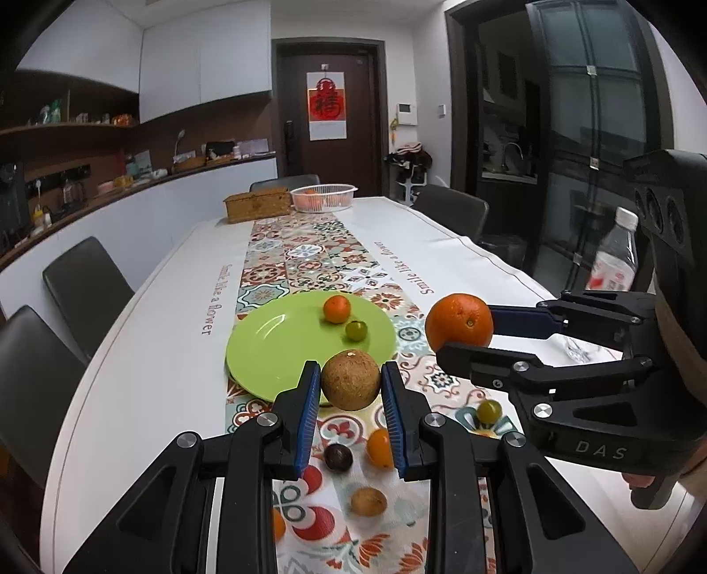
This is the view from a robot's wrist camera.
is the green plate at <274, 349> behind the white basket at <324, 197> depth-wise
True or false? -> False.
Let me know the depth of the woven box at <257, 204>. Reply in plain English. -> Looking through the camera, the woven box at <257, 204> is about 94.8 centimetres away.
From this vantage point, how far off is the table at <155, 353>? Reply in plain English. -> From the viewpoint of this photo, the table at <155, 353> is 34.1 centimetres away.
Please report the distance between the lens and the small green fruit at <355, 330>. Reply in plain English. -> The small green fruit at <355, 330> sits 34.5 centimetres from the camera.
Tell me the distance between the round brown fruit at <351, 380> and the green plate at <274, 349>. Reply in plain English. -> Between the round brown fruit at <351, 380> and the green plate at <274, 349>, the distance is 25.6 centimetres.
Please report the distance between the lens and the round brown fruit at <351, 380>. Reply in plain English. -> The depth of the round brown fruit at <351, 380> is 11.2 centimetres.
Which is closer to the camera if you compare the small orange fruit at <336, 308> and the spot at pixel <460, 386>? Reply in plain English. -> Between the small orange fruit at <336, 308> and the spot at pixel <460, 386>, the lens is nearest to the spot at pixel <460, 386>.
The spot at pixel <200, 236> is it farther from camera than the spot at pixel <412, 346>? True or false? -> True.
